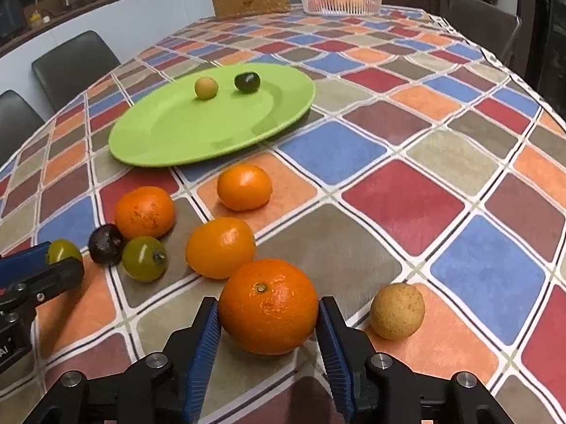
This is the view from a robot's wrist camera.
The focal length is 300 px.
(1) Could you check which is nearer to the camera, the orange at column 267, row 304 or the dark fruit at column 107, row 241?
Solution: The orange.
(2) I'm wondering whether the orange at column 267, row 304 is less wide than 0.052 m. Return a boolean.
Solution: True
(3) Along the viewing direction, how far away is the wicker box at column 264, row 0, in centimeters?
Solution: Approximately 76.1 cm.
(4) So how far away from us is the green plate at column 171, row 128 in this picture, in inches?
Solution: Approximately 11.4 in.
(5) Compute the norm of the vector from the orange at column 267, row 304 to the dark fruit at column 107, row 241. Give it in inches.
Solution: Approximately 4.9 in.
